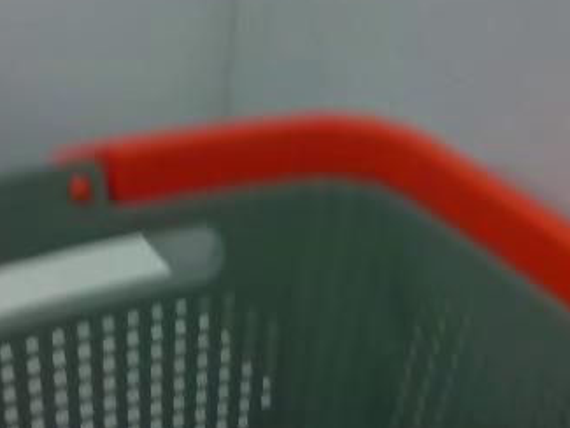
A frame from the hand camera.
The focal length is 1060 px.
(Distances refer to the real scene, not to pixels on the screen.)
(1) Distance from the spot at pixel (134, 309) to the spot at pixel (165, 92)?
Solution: 37.4 cm
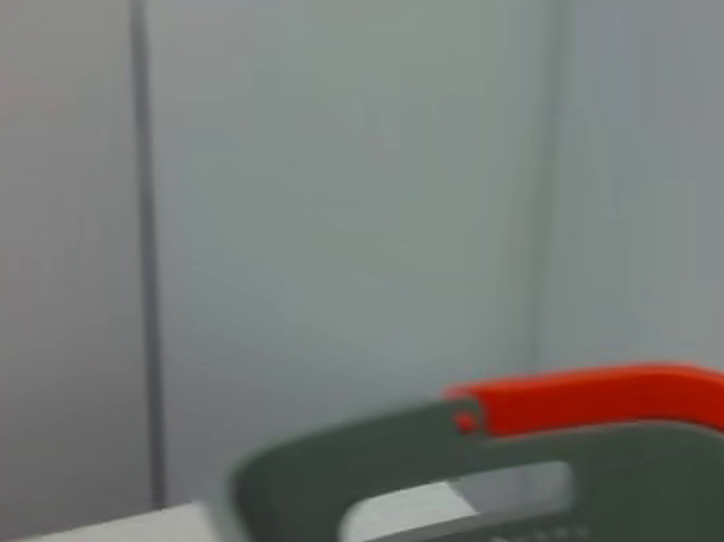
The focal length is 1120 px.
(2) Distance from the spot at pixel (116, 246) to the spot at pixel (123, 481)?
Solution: 18.7 cm
